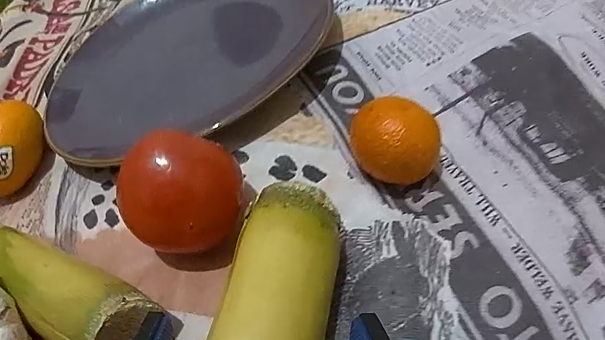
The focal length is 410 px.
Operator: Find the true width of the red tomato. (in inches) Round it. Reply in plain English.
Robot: The red tomato is roughly 2 inches across.
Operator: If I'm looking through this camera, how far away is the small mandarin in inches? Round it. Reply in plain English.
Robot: Along the camera's viewing axis, the small mandarin is 6 inches out.
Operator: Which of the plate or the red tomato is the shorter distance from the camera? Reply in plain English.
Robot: Weighing the plate against the red tomato for camera distance, the nearer is the red tomato.
